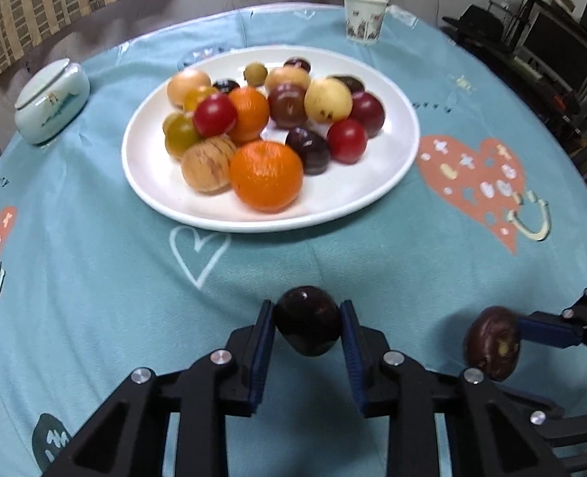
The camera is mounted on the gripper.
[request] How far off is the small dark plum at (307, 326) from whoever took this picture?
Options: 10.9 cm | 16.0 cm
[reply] 10.9 cm
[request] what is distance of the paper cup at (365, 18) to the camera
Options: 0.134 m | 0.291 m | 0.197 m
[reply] 0.291 m
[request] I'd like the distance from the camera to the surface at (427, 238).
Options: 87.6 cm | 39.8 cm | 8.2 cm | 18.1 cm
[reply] 18.1 cm
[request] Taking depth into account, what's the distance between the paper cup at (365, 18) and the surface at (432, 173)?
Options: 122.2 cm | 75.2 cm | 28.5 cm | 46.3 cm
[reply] 28.5 cm
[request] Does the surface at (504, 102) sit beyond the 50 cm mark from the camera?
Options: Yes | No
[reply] No
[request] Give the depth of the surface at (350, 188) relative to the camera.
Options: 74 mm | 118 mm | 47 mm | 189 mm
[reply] 189 mm
